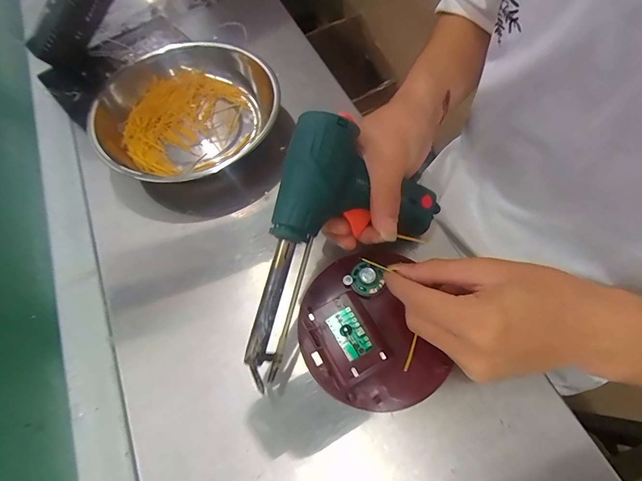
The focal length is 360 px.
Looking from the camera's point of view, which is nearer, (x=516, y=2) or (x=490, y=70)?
(x=516, y=2)

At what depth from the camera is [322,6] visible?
1.190 metres

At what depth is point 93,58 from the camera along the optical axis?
1.350ft

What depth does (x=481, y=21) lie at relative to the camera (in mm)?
350

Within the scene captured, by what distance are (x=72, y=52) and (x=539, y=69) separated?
0.446 metres

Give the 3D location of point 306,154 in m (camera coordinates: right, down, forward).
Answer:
(-0.009, -0.057, 0.238)

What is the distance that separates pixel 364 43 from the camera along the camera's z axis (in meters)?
0.838

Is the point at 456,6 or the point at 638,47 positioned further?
the point at 456,6

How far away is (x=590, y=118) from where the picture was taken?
23.8 centimetres

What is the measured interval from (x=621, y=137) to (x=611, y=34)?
0.061 m

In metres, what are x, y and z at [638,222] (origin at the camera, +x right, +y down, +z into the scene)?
(0.212, -0.012, 0.241)

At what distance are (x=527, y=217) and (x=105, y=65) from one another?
49.4 centimetres

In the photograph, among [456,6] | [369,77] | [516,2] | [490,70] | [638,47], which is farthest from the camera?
[369,77]

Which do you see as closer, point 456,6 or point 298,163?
point 298,163

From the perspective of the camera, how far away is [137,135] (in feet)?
1.292

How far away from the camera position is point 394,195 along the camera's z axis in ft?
0.852

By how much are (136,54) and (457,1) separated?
0.376 meters

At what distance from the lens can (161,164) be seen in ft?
1.252

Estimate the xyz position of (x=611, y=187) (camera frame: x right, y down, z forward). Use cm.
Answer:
(20.1, -3.7, 25.0)

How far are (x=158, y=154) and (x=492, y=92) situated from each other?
1.086 feet

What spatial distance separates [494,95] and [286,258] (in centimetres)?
22.8

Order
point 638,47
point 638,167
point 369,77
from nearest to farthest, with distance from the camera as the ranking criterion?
1. point 638,47
2. point 638,167
3. point 369,77

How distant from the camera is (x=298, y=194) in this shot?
0.773ft
